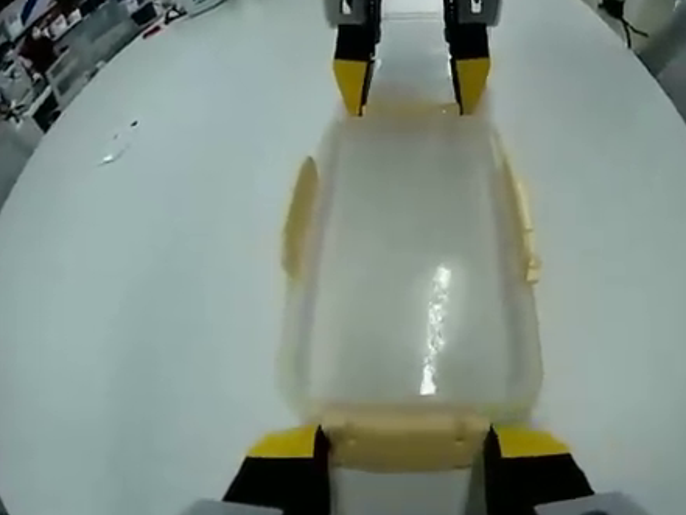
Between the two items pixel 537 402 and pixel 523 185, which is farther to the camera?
pixel 523 185

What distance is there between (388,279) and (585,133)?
17.8 centimetres

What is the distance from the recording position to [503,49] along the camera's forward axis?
9.44 inches

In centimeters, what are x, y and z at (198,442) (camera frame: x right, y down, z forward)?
(-7.6, 8.7, 13.3)

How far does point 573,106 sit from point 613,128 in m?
0.036

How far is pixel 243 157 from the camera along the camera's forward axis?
0.715 feet

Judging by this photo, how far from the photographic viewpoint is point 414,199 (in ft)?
0.554

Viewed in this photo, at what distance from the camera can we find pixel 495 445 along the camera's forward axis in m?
0.082

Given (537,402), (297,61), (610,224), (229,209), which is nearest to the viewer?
(537,402)

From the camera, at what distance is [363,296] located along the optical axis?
14.9 centimetres

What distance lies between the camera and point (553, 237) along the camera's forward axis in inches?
5.63

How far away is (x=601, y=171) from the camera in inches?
6.12

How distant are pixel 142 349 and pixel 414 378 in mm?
155

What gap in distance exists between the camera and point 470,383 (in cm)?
12.0

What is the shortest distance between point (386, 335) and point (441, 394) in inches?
1.36

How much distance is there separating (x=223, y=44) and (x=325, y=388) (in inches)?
18.06

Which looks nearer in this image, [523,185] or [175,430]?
[175,430]

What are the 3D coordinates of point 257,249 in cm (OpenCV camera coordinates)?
(-4.7, -0.5, 17.6)

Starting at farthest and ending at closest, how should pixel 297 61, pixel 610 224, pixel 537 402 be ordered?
pixel 297 61 → pixel 610 224 → pixel 537 402

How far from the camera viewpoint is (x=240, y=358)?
0.149 meters

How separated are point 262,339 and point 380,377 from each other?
0.193 ft

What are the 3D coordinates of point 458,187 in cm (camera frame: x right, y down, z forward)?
(6.1, -3.9, 16.8)

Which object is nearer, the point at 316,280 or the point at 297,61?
the point at 316,280
